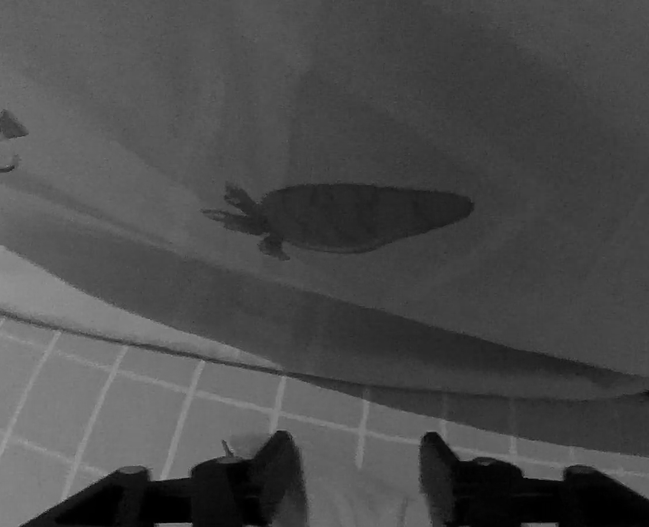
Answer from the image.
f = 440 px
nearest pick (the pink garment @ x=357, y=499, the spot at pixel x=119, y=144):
the spot at pixel x=119, y=144
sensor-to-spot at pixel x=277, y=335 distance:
17.6 centimetres
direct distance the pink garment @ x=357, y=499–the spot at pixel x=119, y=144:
15.1 centimetres
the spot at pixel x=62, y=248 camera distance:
16.3 centimetres
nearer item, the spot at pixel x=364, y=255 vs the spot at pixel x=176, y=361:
the spot at pixel x=364, y=255
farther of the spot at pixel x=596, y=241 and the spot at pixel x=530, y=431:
the spot at pixel x=530, y=431
